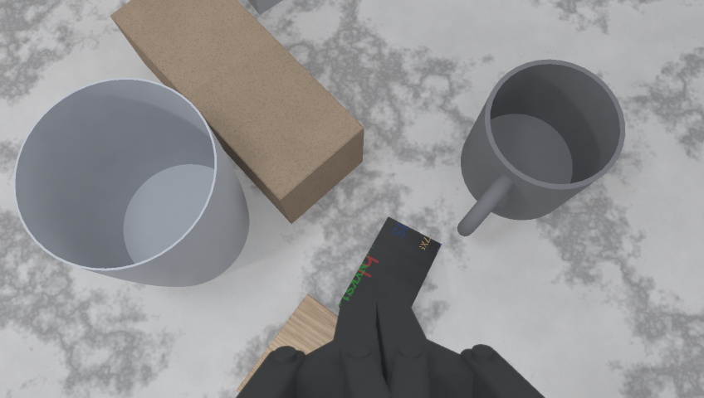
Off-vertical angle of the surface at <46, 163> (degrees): 1
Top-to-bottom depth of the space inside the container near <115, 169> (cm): 12
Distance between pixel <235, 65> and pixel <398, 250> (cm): 16
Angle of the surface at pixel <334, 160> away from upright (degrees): 0
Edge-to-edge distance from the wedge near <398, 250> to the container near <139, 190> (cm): 7
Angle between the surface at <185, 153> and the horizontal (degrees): 84
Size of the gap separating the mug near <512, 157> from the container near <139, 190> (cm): 13
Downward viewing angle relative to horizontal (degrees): 75
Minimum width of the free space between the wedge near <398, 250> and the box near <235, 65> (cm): 4
